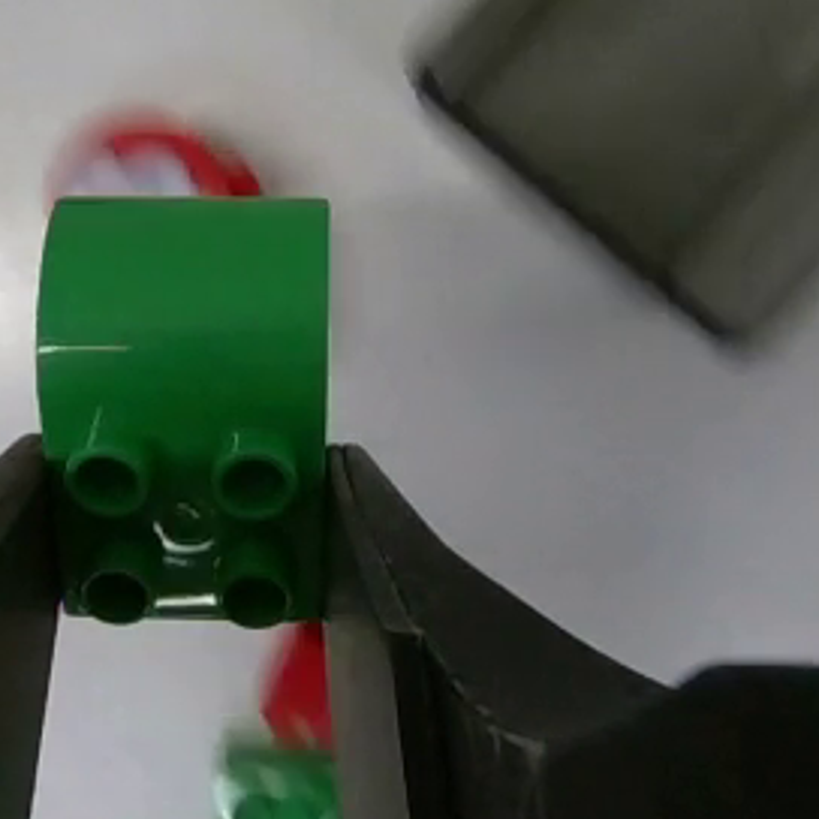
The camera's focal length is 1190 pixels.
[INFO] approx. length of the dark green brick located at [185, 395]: 5 centimeters
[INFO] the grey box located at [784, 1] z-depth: 26 centimeters
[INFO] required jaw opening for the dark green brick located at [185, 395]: 3 centimeters
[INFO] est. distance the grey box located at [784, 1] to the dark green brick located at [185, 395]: 20 centimeters
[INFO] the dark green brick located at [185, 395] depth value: 13 centimeters
